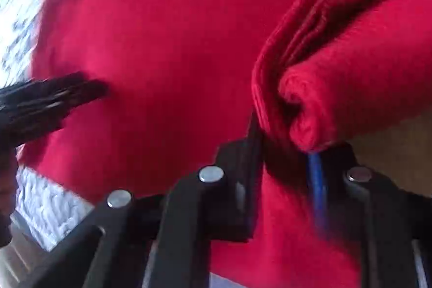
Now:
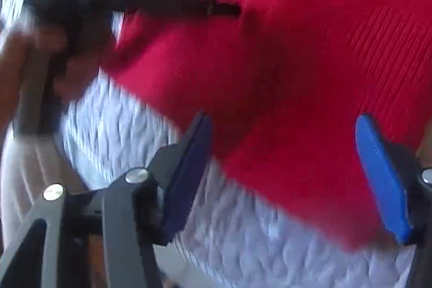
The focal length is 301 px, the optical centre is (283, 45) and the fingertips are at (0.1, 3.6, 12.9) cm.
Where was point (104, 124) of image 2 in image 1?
[45, 207]
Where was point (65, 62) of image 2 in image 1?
out of view
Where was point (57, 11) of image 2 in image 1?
out of view
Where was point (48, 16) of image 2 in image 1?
out of view
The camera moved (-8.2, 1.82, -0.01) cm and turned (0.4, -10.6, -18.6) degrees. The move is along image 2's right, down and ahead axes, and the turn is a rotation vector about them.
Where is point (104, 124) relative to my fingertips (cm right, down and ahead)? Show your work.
In image 1: (45, 207)
Lens distortion: too large to triangulate
Depth ~ 28.8 cm
Right of the camera ~ -20.4 cm
Down from the camera ~ 8.9 cm
From the fingertips = (right, down, depth) - fingertips = (-20.4, 8.9, 28.8) - (0.1, 3.6, 12.9) = (-20.5, 5.3, 15.9) cm
Between the fingers? no
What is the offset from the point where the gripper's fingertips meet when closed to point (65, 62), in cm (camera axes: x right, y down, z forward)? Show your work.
In image 1: out of view, so can't triangulate
Depth ~ 17.3 cm
Right of the camera ~ -15.6 cm
Down from the camera ~ 1.2 cm
From the fingertips = (right, down, depth) - fingertips = (-15.6, 1.2, 17.3) - (0.1, 3.6, 12.9) = (-15.7, -2.4, 4.4) cm
Between the fingers? no
